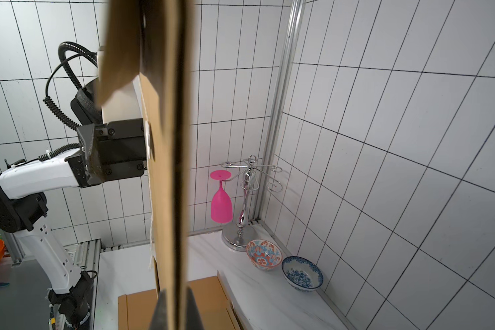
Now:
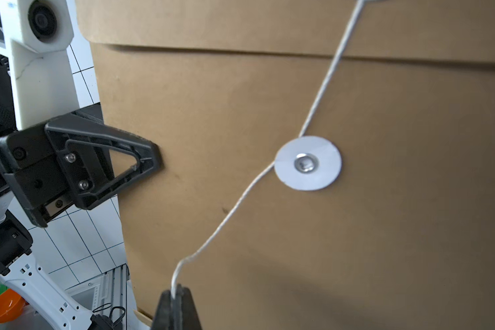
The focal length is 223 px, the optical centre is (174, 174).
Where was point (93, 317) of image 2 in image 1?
[82, 273]
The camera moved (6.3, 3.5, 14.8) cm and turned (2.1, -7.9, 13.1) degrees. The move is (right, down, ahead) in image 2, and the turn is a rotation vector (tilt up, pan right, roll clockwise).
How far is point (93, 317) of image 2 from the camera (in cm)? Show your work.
Match in image 1: (82, 273)
Lens distortion: small, but non-square pixels can throw off triangulation
Depth by eye ≈ 46.4 cm
